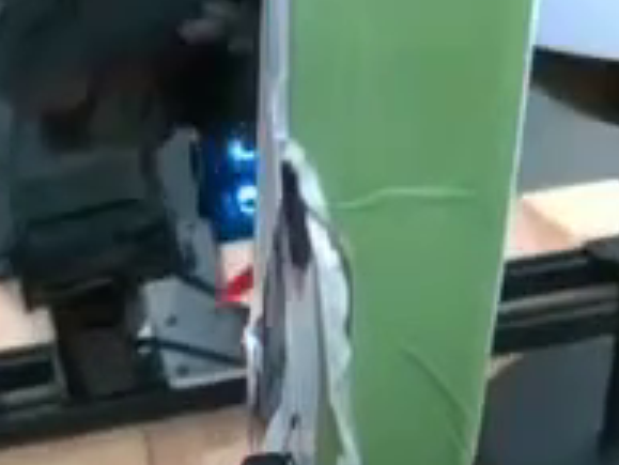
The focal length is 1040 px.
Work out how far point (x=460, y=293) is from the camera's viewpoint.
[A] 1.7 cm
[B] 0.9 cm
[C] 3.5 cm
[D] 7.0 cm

[D]

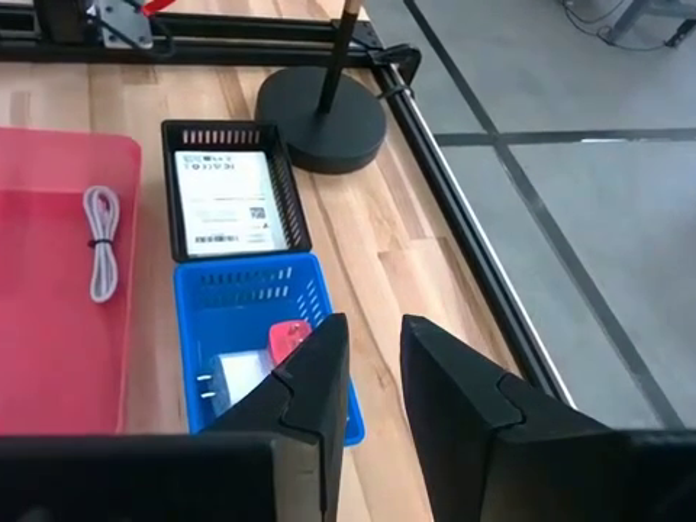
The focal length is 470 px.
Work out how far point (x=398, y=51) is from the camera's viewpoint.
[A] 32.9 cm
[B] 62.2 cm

[B]

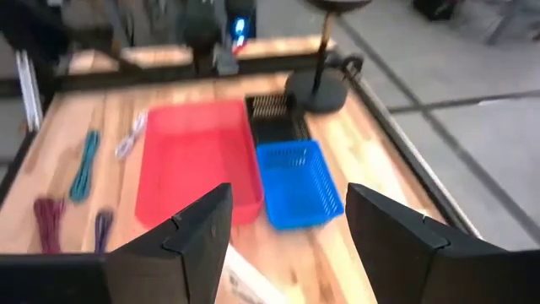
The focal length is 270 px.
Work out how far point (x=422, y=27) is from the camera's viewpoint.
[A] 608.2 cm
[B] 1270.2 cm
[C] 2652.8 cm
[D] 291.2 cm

[D]

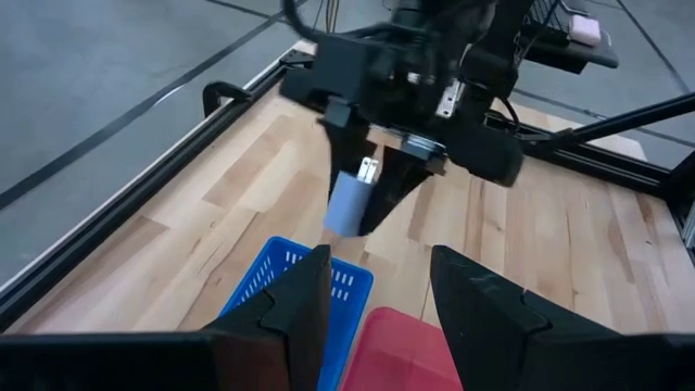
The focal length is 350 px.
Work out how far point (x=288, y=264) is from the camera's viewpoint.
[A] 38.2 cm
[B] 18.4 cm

[A]

